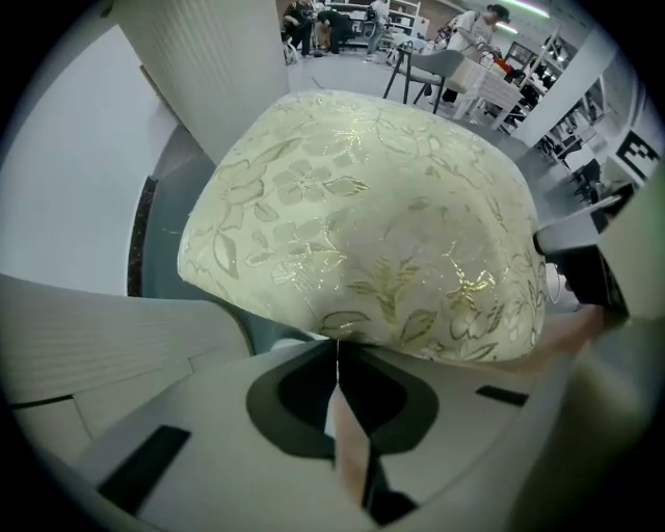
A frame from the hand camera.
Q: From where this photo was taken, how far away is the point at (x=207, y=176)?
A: approximately 50.9 cm
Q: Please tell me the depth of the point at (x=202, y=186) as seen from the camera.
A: approximately 52.1 cm
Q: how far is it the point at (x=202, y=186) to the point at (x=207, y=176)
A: approximately 5.2 cm
